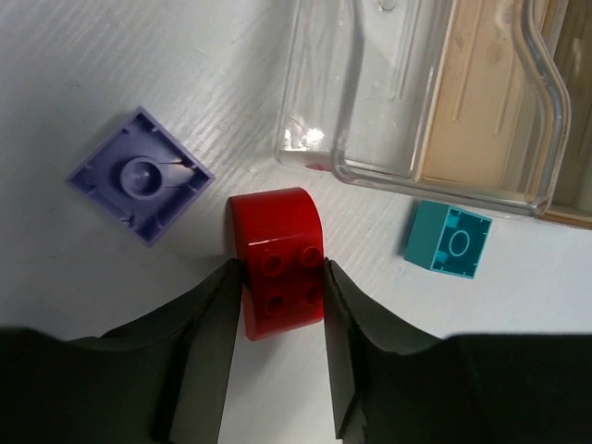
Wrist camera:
Query: What's the real length of the small red lego seen at (278, 230), longest dimension? Use meters.
Result: 0.057 m
Query: With the gripper opened to 0.075 m, will the small red lego seen at (278, 230) fit between the fingers? Answer yes or no.
Result: yes
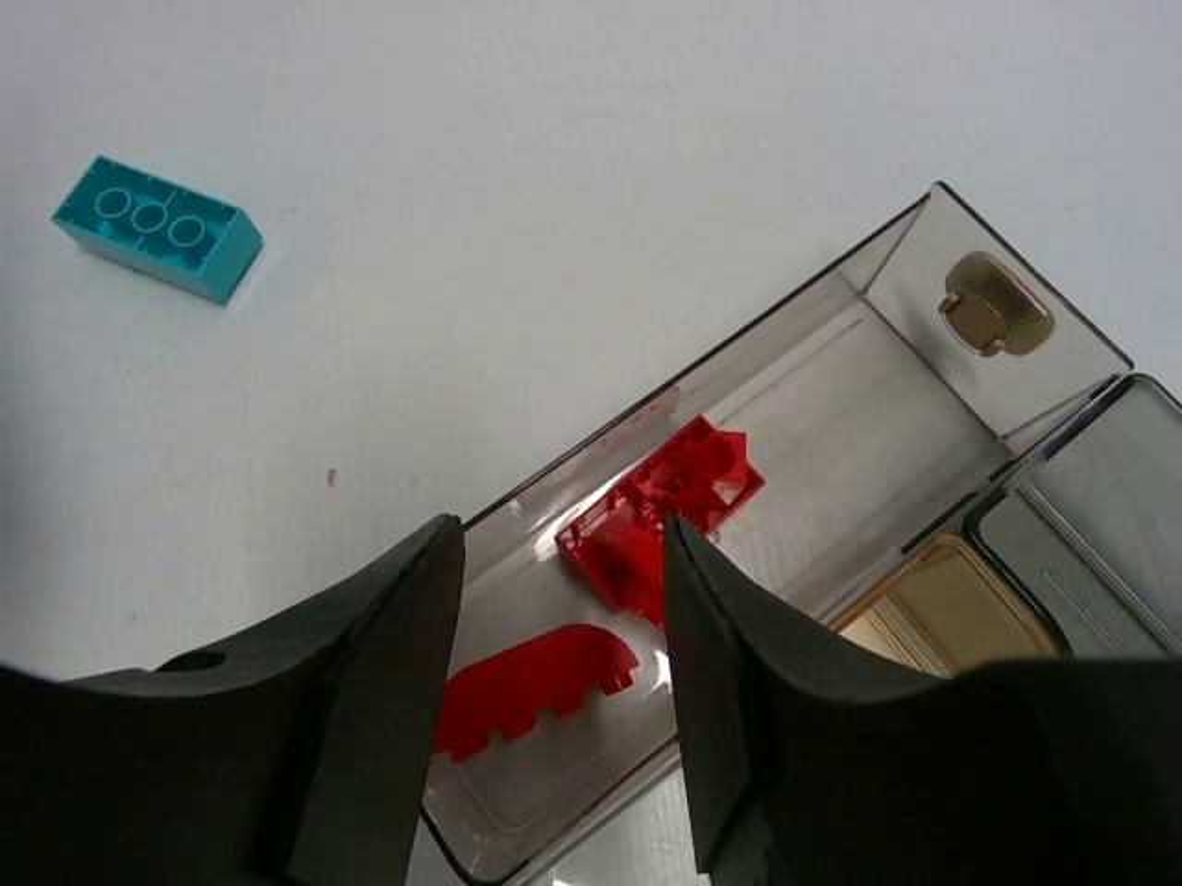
Query: What's the real length of the cyan lego, longest dimension? Use meters.
Result: 0.068 m
Query: With the gripper opened to 0.06 m, will the cyan lego fit between the fingers? Answer yes or no.
Result: yes
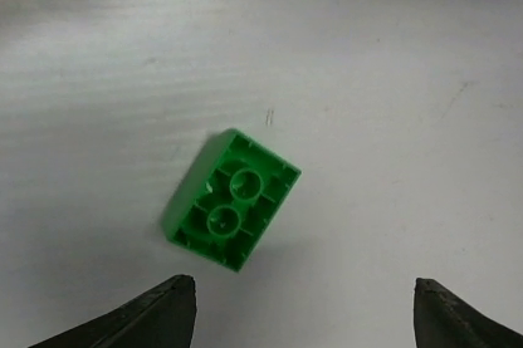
Query: With the gripper opened to 0.067 m, will the green brick seen at (224, 204) fit between the fingers? Answer yes or no.
Result: yes
